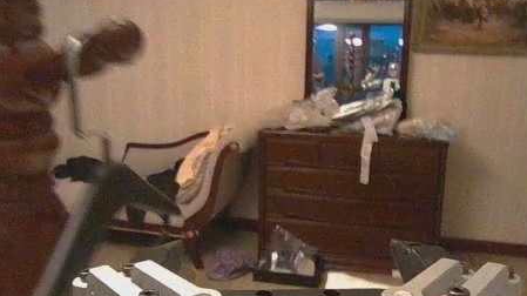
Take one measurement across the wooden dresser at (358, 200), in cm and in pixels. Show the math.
Actual size: about 115.7 cm
Edge pixels: (260, 196), (442, 205)
Size in the image = sqrt((442 - 260)^2 + (205 - 196)^2) = 182 px
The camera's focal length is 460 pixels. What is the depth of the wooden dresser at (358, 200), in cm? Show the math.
Depth = focal length * actual size / size in the image = 460 * 115.7 / 182 = 292.4 cm
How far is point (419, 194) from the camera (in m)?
2.87
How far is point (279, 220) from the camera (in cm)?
311.9
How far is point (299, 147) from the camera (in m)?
2.99
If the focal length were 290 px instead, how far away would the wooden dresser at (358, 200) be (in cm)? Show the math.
Depth = focal length * actual size / size in the image = 290 * 115.7 / 182 = 184.4 cm
